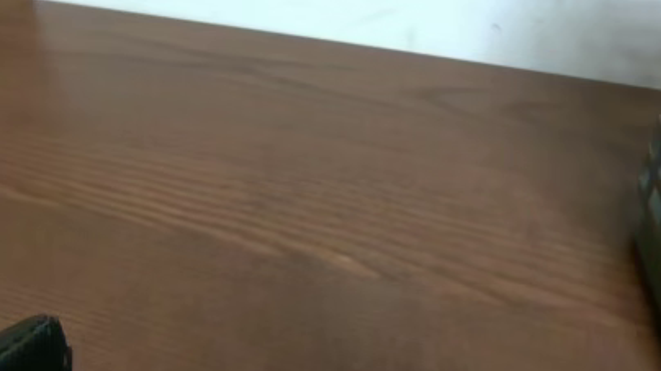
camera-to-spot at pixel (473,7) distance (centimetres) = 57.2
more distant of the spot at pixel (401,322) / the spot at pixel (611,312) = spot at pixel (401,322)
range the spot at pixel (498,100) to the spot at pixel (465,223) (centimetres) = 20.5
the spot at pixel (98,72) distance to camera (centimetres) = 53.1
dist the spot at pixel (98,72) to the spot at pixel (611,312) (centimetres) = 54.1
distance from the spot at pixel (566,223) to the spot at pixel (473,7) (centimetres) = 28.8
